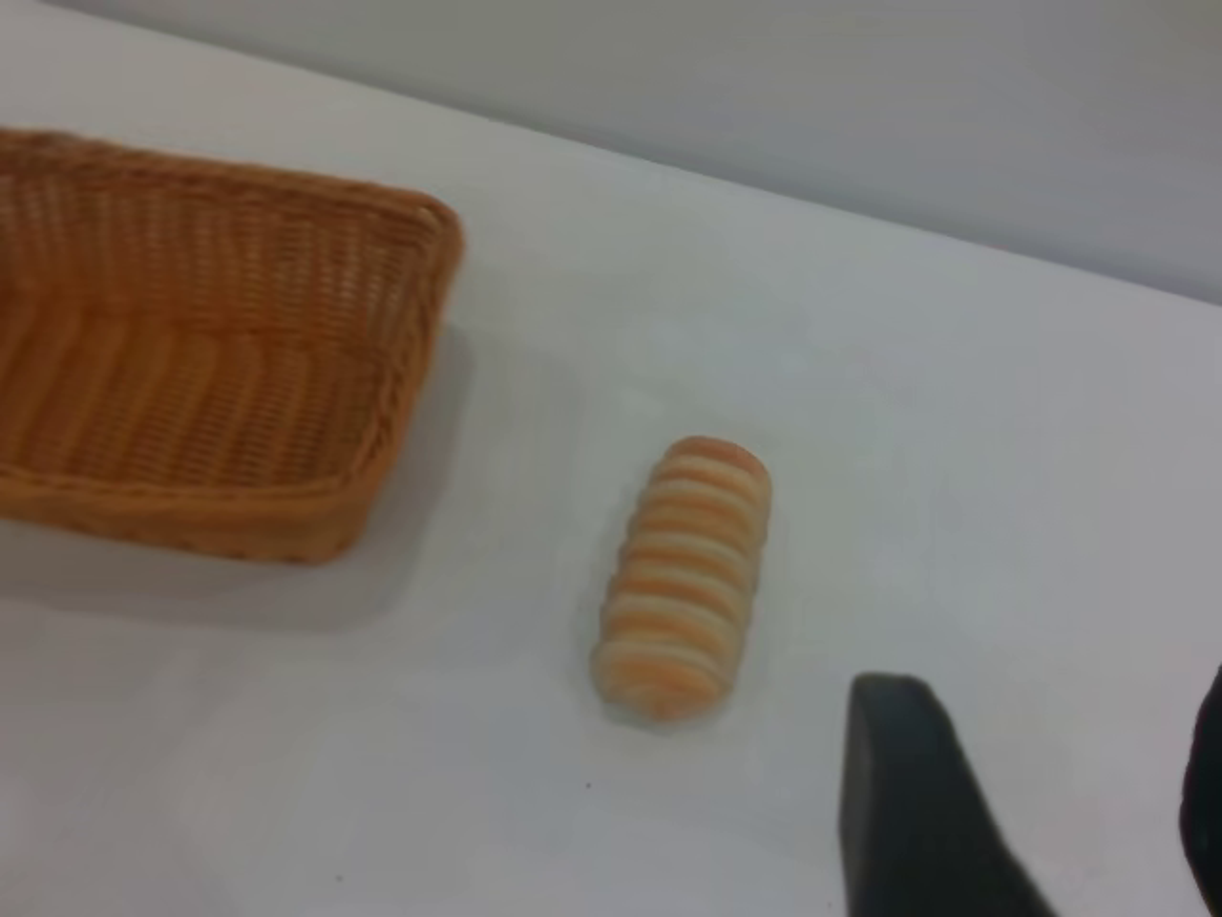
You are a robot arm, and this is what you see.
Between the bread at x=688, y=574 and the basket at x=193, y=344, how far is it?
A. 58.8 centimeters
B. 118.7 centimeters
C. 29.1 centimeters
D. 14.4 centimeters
C
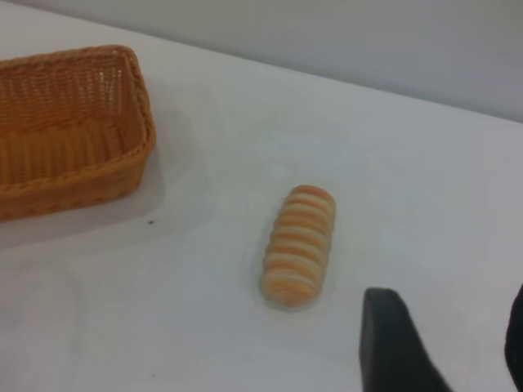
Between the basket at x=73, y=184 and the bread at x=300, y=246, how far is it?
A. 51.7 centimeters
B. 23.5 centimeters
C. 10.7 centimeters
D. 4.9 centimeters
B
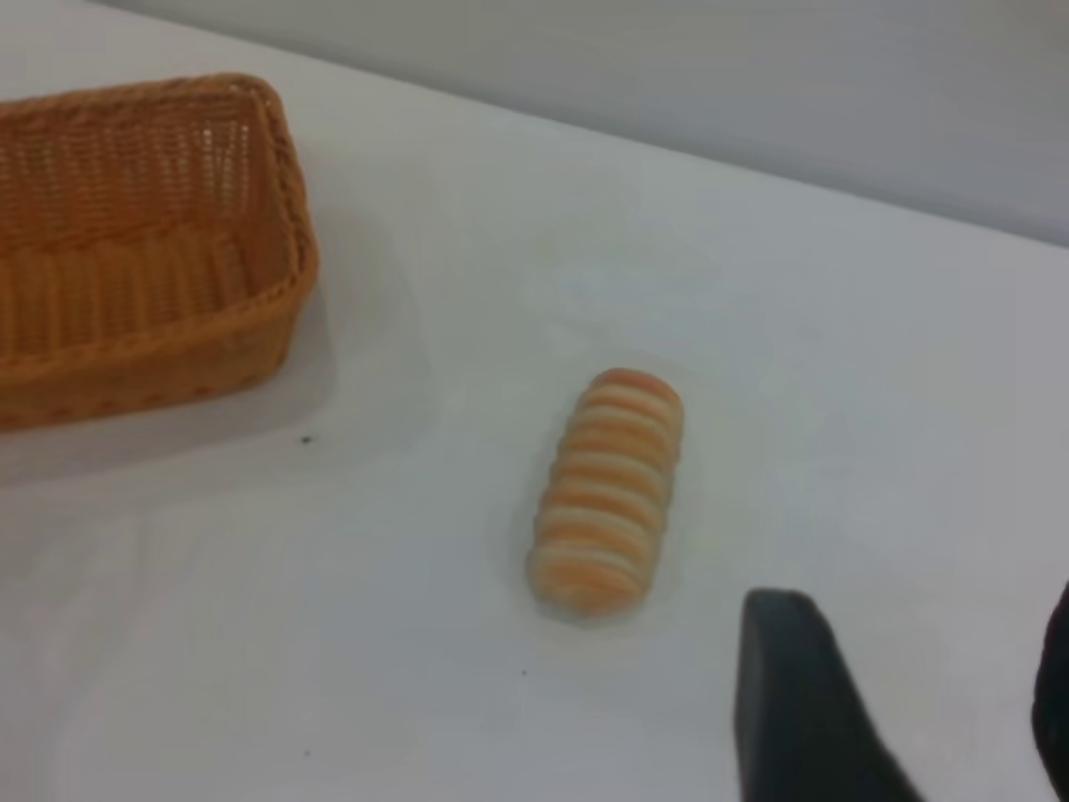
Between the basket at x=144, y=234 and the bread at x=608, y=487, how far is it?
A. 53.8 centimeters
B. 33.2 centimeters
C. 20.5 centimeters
B
